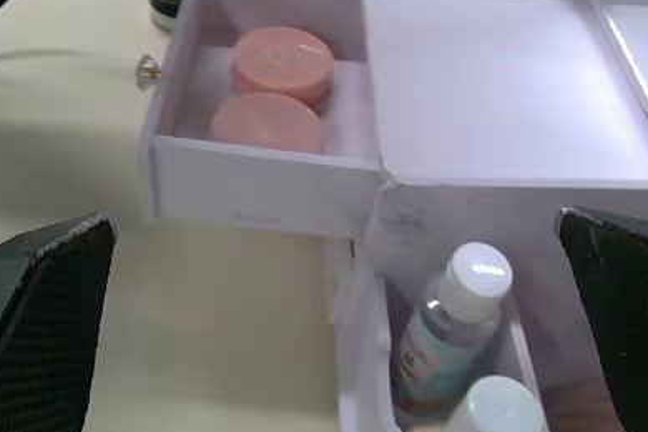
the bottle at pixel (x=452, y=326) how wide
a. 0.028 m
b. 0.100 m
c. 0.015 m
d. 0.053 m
a
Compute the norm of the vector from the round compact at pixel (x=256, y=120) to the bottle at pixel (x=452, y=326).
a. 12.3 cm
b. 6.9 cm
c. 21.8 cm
a
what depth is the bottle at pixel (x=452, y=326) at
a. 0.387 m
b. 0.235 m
b
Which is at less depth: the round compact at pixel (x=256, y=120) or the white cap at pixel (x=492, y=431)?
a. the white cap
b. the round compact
a
